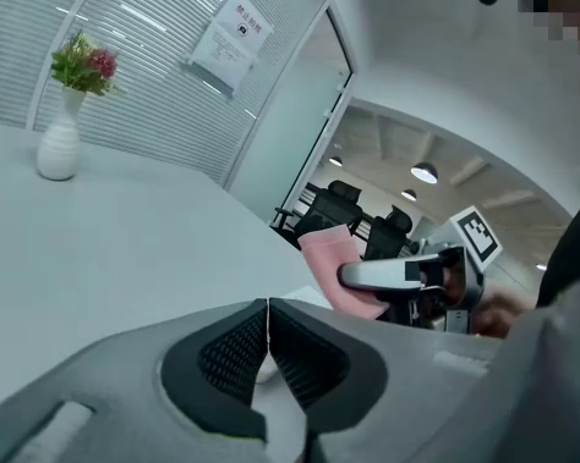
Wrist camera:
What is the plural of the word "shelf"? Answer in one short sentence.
The plural of "shelf" is "shelves".

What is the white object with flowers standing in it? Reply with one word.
Vase

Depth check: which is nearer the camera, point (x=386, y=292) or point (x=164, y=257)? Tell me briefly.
That would be point (x=386, y=292).

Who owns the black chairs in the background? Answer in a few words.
Can't tell from the photo.

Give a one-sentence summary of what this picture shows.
A gripper is seen close up over a pale table in an office, with flowers on the left and another gripper holding something pink on the right.

